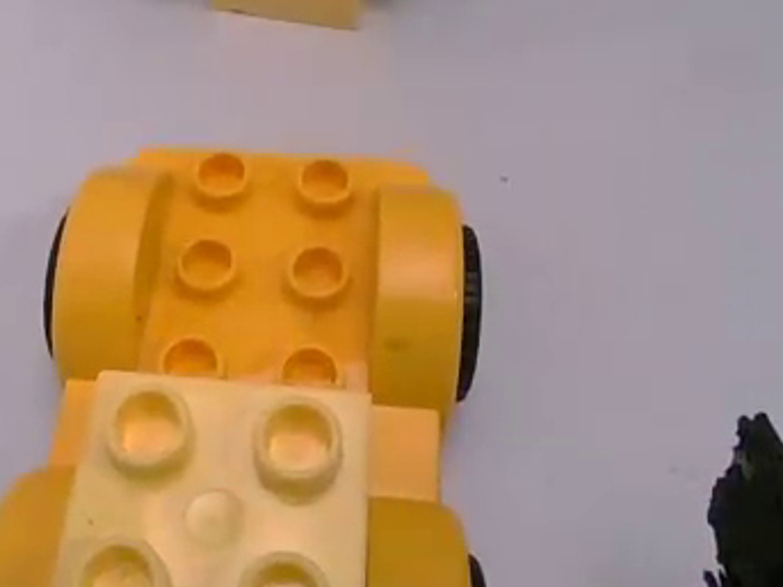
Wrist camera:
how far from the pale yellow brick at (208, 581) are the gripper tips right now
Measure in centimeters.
approx. 1.1 cm
